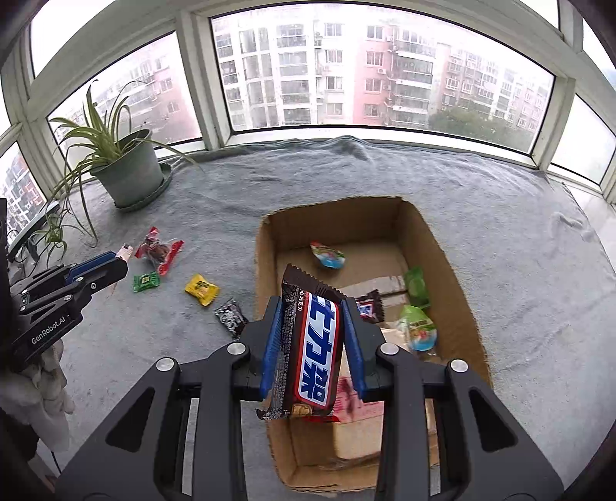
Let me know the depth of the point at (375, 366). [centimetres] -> 7.2 centimetres
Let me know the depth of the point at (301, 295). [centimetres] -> 10.9 centimetres
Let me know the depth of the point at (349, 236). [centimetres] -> 28.3 centimetres
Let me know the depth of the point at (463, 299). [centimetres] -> 17.1 centimetres
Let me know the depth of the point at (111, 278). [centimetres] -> 14.7 centimetres
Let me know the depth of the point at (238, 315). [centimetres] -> 23.3 centimetres
